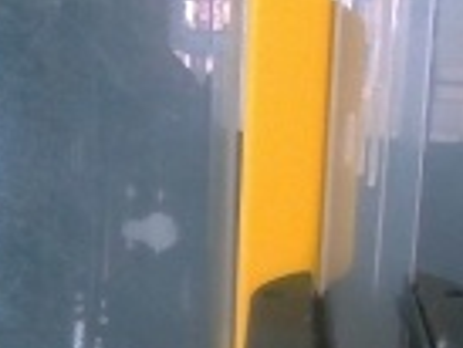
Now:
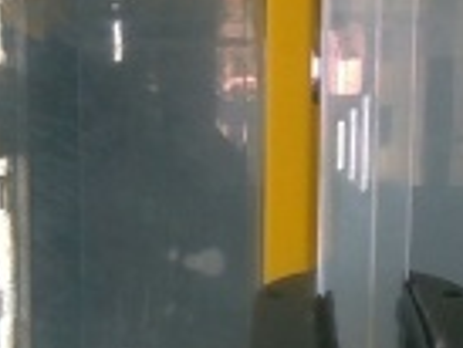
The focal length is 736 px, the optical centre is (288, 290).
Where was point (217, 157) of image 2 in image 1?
[162, 83]
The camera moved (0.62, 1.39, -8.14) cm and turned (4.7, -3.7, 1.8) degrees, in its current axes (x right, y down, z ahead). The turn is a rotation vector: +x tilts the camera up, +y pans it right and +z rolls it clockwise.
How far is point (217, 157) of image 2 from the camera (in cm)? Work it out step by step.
Same point in image 1: (162, 83)
Lens distortion: small
Corrected for the turn = (162, 83) rotated by (-4.7, 3.7, -1.8) degrees = (207, 152)
Shift in x = 207 - 217 = -10 px
Pixels from centre = 207 - 288 = -81 px
Depth = (focal length * move right - pixels from centre * move ahead) / shift = (736 * 0.62 - (-81) * (-8.14)) / (-10) = (456.32 - 659.34) / (-10) = -203.02 / (-10) = 20.3 cm
